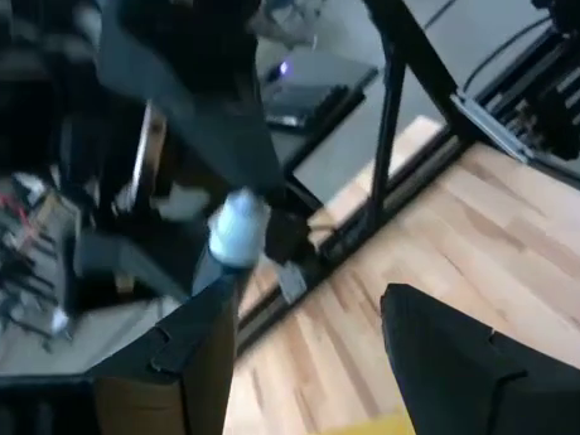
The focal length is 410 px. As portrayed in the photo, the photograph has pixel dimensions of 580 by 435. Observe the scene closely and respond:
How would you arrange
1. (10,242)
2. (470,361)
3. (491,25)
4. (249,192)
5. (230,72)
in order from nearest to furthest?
(470,361) → (249,192) → (230,72) → (491,25) → (10,242)

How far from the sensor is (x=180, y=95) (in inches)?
5.11

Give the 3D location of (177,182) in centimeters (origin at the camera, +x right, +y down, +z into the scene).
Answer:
(-5.6, -1.7, 20.2)

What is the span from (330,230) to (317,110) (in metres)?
0.34

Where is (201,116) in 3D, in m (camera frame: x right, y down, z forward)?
(-0.028, -0.031, 0.126)

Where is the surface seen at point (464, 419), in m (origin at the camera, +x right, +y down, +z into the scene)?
(0.030, 0.034, 0.070)

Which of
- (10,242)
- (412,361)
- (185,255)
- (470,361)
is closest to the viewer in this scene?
(470,361)

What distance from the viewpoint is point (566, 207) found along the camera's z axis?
1.764ft

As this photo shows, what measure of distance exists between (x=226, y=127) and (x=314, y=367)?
0.61 meters

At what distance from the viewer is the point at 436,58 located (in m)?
0.62

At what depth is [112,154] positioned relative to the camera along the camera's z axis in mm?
176

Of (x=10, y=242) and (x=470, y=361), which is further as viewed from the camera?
(x=10, y=242)

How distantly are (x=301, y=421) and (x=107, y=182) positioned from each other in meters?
0.56

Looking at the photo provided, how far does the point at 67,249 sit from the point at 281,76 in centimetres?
124.9

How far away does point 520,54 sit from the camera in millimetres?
729

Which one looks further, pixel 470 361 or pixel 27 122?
pixel 27 122

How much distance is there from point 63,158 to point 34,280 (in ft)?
14.82

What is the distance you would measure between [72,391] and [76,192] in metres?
0.17

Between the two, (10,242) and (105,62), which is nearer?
(105,62)

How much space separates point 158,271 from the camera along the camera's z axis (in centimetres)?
15.9

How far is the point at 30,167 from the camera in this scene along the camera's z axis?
165mm

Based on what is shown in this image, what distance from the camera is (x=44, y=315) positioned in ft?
13.54

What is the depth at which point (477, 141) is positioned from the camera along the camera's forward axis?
2.320 ft
